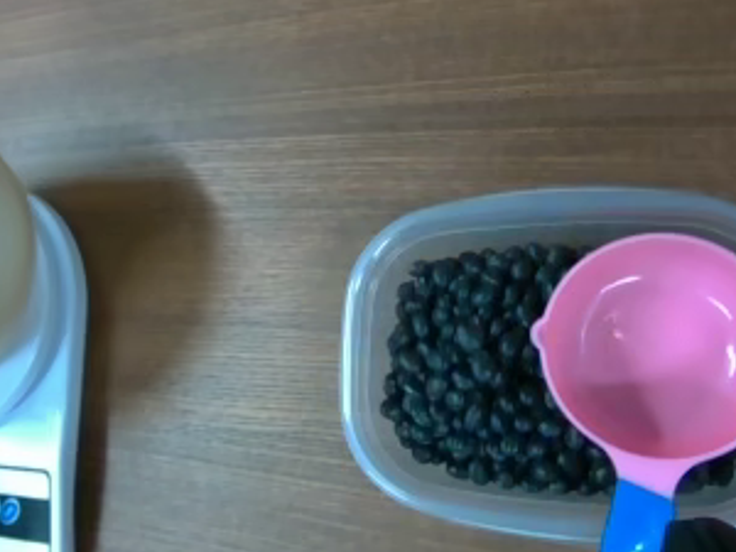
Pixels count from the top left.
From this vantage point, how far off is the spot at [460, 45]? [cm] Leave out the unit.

39.2

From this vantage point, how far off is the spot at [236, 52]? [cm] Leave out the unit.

43.1

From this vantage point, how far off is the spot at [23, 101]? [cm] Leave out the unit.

47.4

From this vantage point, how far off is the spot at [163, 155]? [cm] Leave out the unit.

43.6

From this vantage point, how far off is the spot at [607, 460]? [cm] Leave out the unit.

29.5

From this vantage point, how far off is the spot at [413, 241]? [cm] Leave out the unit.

31.5

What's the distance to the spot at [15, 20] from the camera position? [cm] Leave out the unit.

48.6

